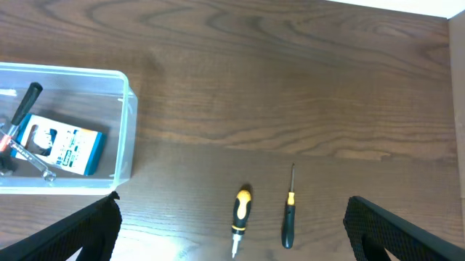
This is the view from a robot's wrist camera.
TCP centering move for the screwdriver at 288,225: right by 104 mm; down by 267 mm
